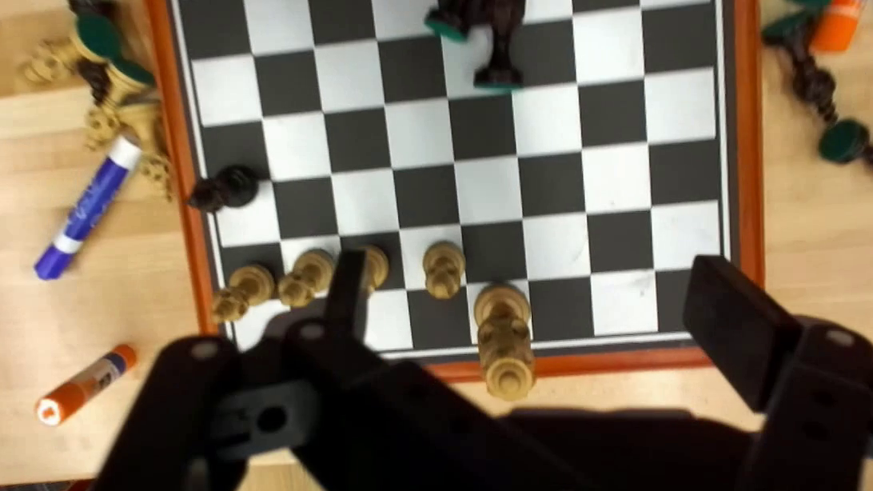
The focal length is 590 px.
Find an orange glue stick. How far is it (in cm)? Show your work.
Pixel: (87, 384)
Opposite edges: (38, 420), (135, 352)
Apparent size = √((135 − 38)² + (420 − 352)²) = 118 px
Actual size ≈ 7.6 cm
Distance = focal length × actual size ÷ apparent size = 590 × 7.6 ÷ 118 = 38.0 cm
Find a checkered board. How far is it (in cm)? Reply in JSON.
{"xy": [747, 121], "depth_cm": 35.7}
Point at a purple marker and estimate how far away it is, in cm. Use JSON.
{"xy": [87, 205], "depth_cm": 39.7}
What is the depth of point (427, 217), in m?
0.382
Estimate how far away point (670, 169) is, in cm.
36.5
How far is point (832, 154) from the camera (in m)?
0.356
